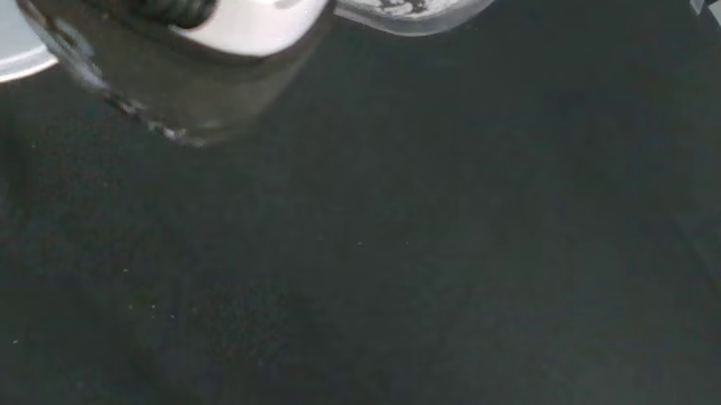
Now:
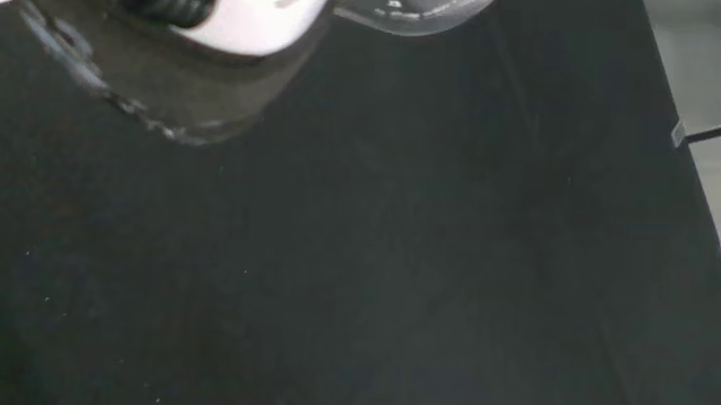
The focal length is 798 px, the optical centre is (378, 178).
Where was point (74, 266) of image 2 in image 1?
[164, 272]
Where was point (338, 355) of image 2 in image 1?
[421, 294]
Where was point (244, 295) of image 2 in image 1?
[321, 260]
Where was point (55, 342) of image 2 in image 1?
[167, 343]
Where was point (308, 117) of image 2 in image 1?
[336, 80]
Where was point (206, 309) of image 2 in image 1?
[291, 282]
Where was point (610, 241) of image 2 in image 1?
[653, 123]
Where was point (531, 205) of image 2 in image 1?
[568, 108]
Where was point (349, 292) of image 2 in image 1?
[416, 235]
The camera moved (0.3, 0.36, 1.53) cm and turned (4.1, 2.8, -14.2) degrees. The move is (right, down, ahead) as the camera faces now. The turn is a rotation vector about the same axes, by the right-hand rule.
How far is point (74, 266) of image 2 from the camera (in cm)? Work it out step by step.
Same point in image 1: (164, 272)
Lens distortion: small
Corrected for the turn = (164, 272) rotated by (-4.1, -2.8, 14.2) degrees = (96, 270)
Shift in x = 96 - 74 = 22 px
Pixels from centre = 96 - 378 = -282 px
Depth = (focal length * move right - pixels from centre * move ahead) / shift = (798 * 0.3 - (-282) * 1.53) / 22 = (239.4 - (-431.46)) / 22 = 670.86 / 22 = 30.5 cm
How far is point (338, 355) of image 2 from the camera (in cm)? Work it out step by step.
Same point in image 1: (421, 294)
Lens distortion: small
Corrected for the turn = (421, 294) rotated by (-4.1, -2.8, 14.2) degrees = (345, 355)
Shift in x = 345 - 338 = 7 px, too small to triangulate
Estimated depth ~ 41.7 cm
